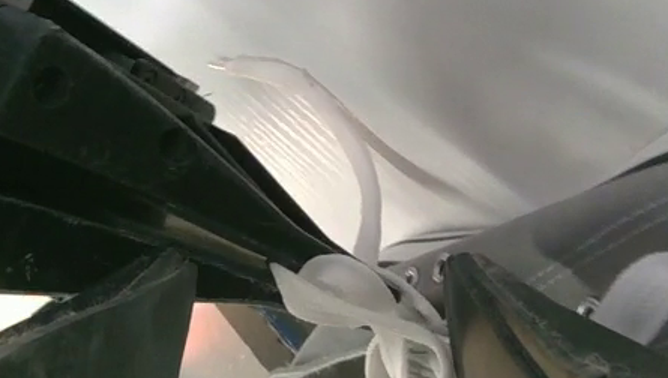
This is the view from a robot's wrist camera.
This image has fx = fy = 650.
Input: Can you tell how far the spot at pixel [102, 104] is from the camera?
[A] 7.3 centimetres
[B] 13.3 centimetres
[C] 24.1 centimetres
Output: [B] 13.3 centimetres
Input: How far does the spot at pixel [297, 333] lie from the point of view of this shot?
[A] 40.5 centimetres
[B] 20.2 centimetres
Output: [A] 40.5 centimetres
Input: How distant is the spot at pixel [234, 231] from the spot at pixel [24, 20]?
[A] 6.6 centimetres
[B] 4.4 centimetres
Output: [A] 6.6 centimetres
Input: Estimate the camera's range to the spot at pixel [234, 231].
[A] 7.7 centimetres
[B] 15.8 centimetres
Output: [B] 15.8 centimetres
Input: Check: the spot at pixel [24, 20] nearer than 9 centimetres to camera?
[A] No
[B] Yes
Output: [A] No
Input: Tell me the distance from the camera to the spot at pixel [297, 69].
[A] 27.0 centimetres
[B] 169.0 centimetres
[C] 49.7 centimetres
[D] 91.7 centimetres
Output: [A] 27.0 centimetres
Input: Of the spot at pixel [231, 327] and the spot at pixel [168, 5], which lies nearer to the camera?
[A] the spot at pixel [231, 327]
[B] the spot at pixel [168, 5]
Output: [B] the spot at pixel [168, 5]
